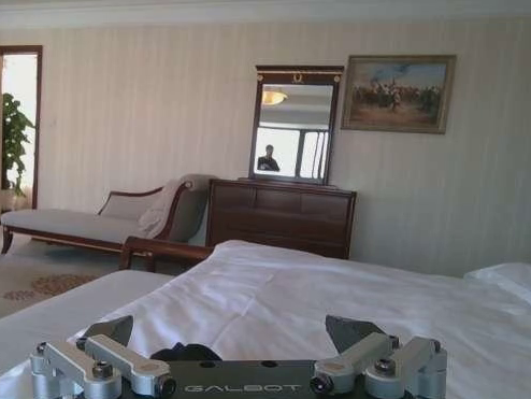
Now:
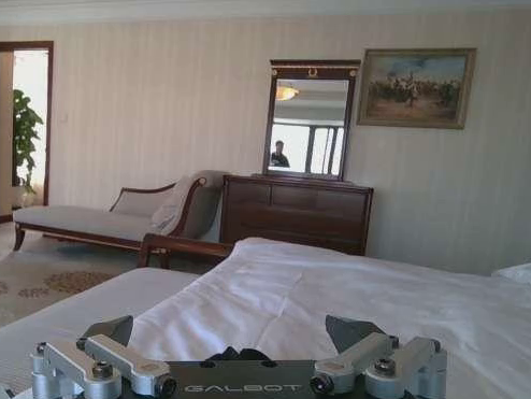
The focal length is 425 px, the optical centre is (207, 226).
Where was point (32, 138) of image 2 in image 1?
[22, 141]
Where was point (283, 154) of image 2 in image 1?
[272, 158]
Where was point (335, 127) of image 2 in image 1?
[322, 131]
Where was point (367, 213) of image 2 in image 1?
[350, 216]
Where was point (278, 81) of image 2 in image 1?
[265, 86]
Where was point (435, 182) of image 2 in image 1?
[418, 186]
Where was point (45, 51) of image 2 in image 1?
[35, 55]
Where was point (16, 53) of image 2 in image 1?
[6, 57]
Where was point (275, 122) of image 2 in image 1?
[261, 126]
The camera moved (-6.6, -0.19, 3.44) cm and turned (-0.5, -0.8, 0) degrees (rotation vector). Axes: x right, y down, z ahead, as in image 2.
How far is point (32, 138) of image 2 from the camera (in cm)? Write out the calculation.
Same point in image 1: (22, 141)
Lens distortion: small
Corrected for the turn = (22, 141) rotated by (0.5, 0.8, 0) degrees = (29, 138)
Shift in x = 29 - 32 = -3 px, too small to triangulate
Depth by eye ≈ 487.3 cm
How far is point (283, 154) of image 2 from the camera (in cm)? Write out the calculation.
Same point in image 1: (272, 158)
Lens distortion: small
Corrected for the turn = (272, 158) rotated by (0.5, 0.8, 0) degrees = (278, 154)
Shift in x = 278 - 283 = -5 px, too small to triangulate
Depth by eye ≈ 371.0 cm
